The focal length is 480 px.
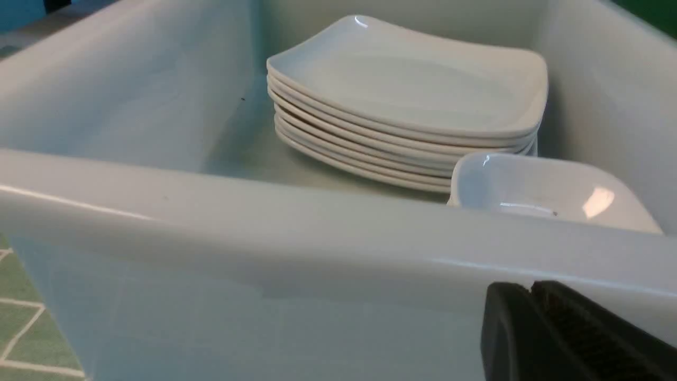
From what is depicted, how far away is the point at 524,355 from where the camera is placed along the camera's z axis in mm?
89

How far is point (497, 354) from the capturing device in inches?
4.10

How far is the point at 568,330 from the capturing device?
0.310 feet

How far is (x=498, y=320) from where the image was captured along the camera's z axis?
0.344ft

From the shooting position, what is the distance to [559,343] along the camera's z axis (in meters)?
0.090

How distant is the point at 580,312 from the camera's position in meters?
0.098

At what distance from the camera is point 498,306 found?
0.106 meters

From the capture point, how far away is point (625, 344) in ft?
0.286

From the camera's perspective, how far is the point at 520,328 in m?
0.095

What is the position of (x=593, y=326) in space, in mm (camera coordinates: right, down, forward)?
(50, 26, 94)

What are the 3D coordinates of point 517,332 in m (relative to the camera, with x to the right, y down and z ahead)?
(0.035, 0.027, 0.095)
